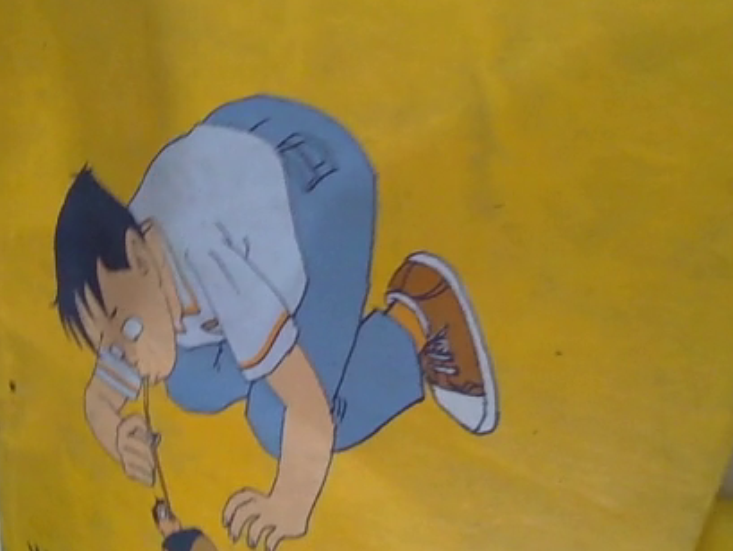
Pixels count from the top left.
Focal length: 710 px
Q1. Give me the range from the camera to the spot at pixel (481, 250). No need to be exact.
A1. About 9 cm.

Q2. Is the spot at pixel (344, 275) farther from the camera than the spot at pixel (81, 271)? Yes or no?
A2. No.

Q3. Which of these two is further from the camera: the spot at pixel (452, 519), the spot at pixel (128, 528)?
A3. The spot at pixel (128, 528).

Q4. Can you tell how far the spot at pixel (439, 151) is from the camera? No need to be exact.
A4. About 9 cm.

Q5. i need the depth for the spot at pixel (149, 236)
No need to be exact.
A5. About 12 cm.

Q6. Length of the straight line joining the spot at pixel (81, 271) and the spot at pixel (439, 151)? No need to be exact.
A6. About 8 cm.

Q7. how far is the spot at pixel (344, 275) from the spot at pixel (452, 519) in real life
No need to be exact.
A7. About 4 cm.

